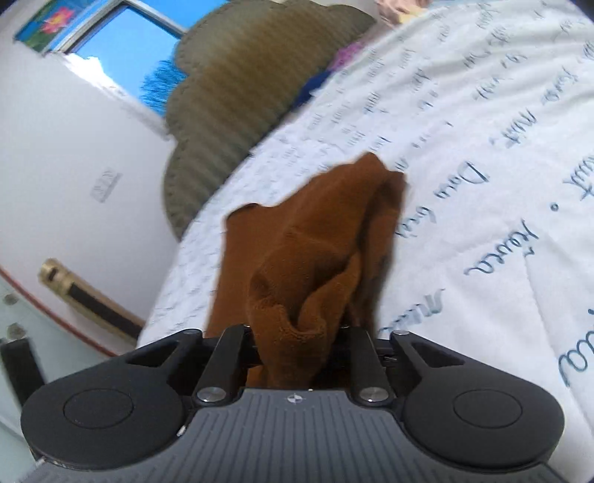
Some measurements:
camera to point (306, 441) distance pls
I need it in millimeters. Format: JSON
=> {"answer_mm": 43}
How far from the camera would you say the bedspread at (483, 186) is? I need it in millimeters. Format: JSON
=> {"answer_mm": 133}
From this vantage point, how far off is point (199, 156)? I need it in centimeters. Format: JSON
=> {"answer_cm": 123.9}
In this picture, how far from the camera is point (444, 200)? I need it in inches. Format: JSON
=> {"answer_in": 6.1}
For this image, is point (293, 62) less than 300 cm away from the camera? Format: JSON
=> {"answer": true}
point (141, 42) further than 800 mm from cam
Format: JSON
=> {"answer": true}
